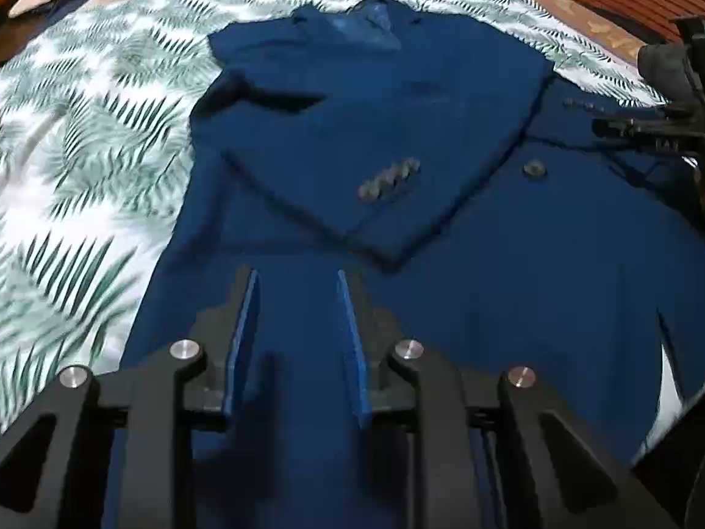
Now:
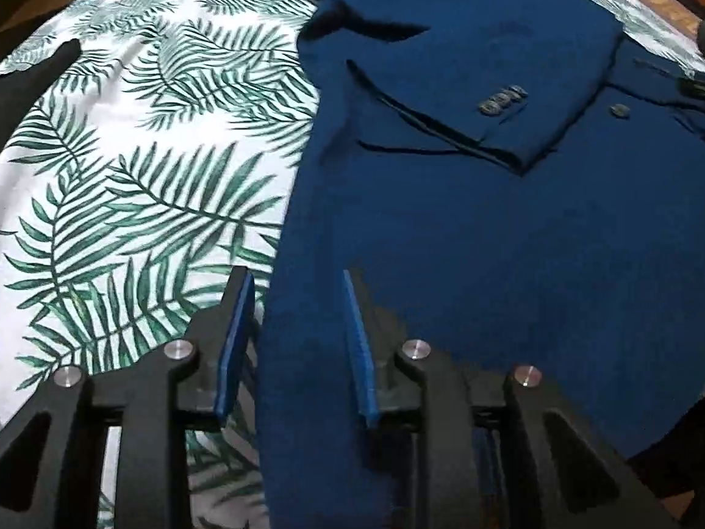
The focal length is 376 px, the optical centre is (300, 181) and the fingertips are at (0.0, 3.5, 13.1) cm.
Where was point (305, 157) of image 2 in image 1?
[159, 263]
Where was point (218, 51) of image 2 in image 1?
[119, 130]
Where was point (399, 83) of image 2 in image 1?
[275, 170]
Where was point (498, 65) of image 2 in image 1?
[391, 138]
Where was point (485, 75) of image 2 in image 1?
[375, 150]
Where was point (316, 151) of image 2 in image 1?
[169, 257]
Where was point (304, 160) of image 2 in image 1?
[157, 267]
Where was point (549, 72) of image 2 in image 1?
[452, 138]
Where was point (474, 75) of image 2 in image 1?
[363, 152]
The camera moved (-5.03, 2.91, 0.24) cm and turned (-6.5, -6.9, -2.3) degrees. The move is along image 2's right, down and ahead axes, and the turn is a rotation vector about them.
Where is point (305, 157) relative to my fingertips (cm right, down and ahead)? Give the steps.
In image 1: (159, 263)
Lens distortion: too large to triangulate
Depth by eye ≈ 18.2 cm
Right of the camera = (x - centre x) × depth / focal length = (305 - 300) × 18.2 / 376 = 0.2 cm
Down from the camera = (y - centre y) × depth / focal length = (157 - 181) × 18.2 / 376 = -1.2 cm
Offset = (right, down, depth) - fingertips = (0.2, -1.2, 18.2) - (0.0, 3.5, 13.1) = (0.2, -4.7, 5.1) cm
If I closed now, would that point be between the fingertips? no
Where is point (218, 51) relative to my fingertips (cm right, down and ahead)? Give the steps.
In image 1: (119, 130)
Lens distortion: too large to triangulate
Depth by eye ≈ 32.5 cm
Right of the camera ≈ -7.5 cm
Down from the camera ≈ -12.0 cm
Offset = (right, down, depth) - fingertips = (-7.5, -12.0, 32.5) - (0.0, 3.5, 13.1) = (-7.5, -15.5, 19.4) cm
If I closed now, would that point be between the fingertips? no
